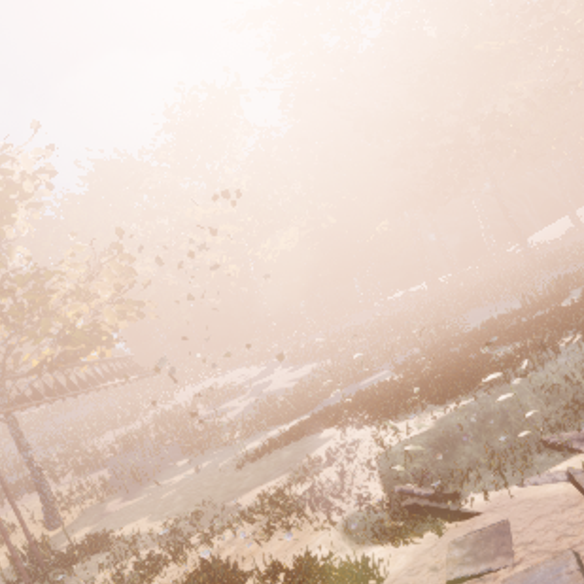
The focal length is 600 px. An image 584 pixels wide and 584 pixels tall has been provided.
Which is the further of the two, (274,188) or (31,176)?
(274,188)

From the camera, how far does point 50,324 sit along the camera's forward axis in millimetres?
30949

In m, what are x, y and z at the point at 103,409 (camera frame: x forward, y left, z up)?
(68.12, 21.40, -13.58)

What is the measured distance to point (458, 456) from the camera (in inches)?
542

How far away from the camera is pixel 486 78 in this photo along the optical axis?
54.0 m

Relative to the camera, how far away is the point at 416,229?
6896 centimetres

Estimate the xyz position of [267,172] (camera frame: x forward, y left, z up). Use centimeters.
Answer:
(5823, 221, 1078)

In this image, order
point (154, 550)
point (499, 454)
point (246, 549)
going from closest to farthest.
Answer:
point (499, 454), point (246, 549), point (154, 550)

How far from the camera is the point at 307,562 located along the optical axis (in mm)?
10551

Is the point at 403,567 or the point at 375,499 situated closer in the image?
the point at 403,567

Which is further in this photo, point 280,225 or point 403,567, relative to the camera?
point 280,225

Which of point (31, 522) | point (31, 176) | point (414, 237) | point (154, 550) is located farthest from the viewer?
point (414, 237)

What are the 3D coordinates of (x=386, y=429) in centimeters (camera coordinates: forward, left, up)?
(1657, -267, -392)

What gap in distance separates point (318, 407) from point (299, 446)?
1061cm

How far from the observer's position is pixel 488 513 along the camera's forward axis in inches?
404

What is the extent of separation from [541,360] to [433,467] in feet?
15.9

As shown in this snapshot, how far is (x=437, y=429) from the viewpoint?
1436 centimetres

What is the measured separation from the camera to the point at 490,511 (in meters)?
10.3

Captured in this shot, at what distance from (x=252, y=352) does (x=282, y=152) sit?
69.9ft

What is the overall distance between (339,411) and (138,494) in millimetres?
13125

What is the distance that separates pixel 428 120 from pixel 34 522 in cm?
4245

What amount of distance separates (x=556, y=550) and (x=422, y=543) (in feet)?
9.43

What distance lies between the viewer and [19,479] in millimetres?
41944
